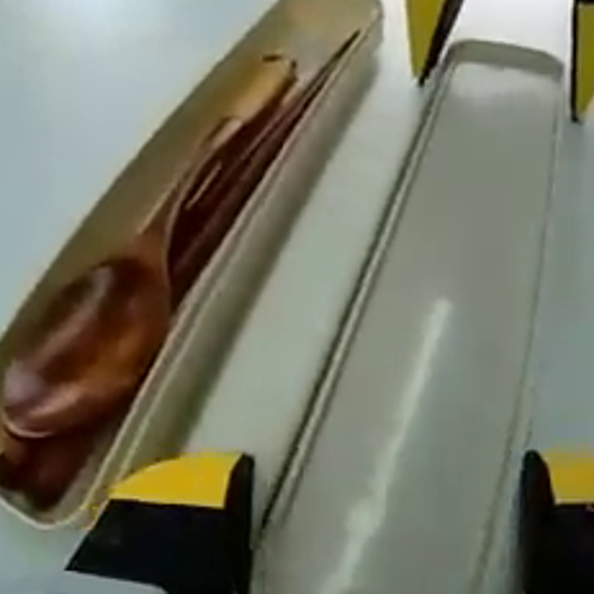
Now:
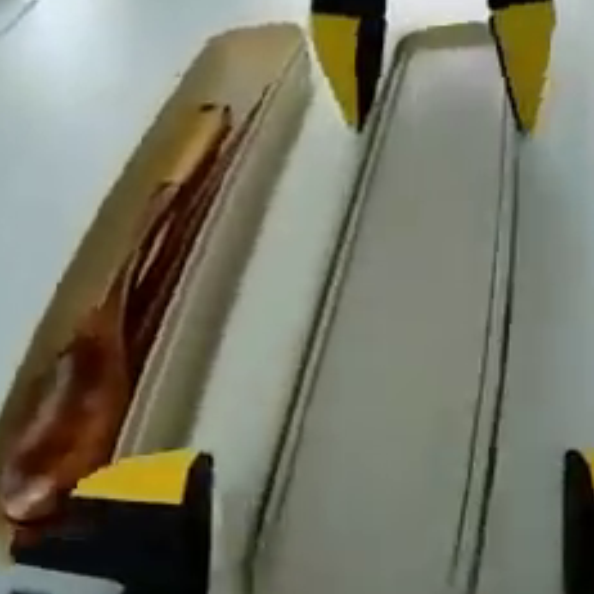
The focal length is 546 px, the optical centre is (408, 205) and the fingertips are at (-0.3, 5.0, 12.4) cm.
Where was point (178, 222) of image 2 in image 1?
[232, 164]
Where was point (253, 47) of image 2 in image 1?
[324, 12]
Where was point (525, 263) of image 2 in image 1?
[559, 257]
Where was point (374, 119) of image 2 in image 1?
[424, 111]
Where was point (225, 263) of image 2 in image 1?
[276, 219]
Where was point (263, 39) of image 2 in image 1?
[337, 5]
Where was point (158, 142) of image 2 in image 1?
[218, 84]
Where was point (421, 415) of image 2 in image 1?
[455, 409]
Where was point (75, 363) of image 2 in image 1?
[114, 278]
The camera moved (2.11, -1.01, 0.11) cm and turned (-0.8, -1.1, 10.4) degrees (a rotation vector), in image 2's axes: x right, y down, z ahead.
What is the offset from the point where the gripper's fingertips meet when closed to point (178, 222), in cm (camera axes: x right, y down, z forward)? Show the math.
Match in image 1: (232, 164)
Lens distortion: too large to triangulate
Depth by eye ≈ 18.1 cm
Right of the camera ≈ -8.1 cm
Down from the camera ≈ 0.6 cm
Offset = (right, down, depth) - fingertips = (-8.1, 0.6, 18.1) - (-0.3, 5.0, 12.4) = (-7.8, -4.4, 5.7) cm
Would closing now pinch that exact spot? no
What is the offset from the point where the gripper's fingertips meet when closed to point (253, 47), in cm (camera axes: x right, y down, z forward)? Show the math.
Match in image 1: (324, 12)
Lens distortion: significant, but it mostly cancels in the depth
With the camera's turn undone = (324, 12) rotated by (0.8, 1.1, -10.4) degrees = (300, 22)
Parallax in x = 300 - 253 = 47 px
Pixels from centre = 300 - 408 = -108 px
Depth = (focal length · move right - pixels from centre · move ahead) / parallax = (546 · 2.11 - (-108) · 0.11) / 47 = (1152.06 - (-11.88)) / 47 = 1163.94 / 47 = 24.8 cm
Right of the camera ≈ -7.4 cm
Down from the camera ≈ -7.6 cm
Offset = (right, down, depth) - fingertips = (-7.4, -7.6, 24.8) - (-0.3, 5.0, 12.4) = (-7.1, -12.6, 12.4) cm
Would closing now pinch that exact spot? no
